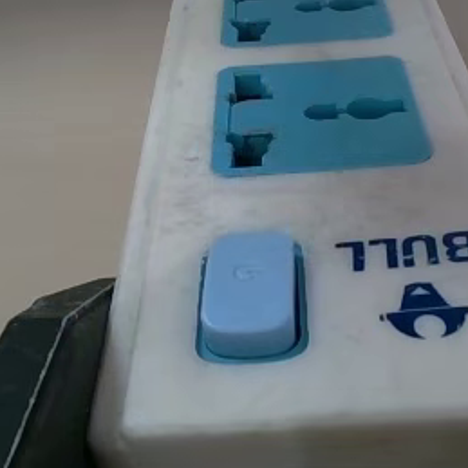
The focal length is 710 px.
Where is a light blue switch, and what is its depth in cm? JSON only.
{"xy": [252, 295], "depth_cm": 7.7}
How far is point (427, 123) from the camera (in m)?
0.10
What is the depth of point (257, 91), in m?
0.12
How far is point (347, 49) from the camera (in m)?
0.12
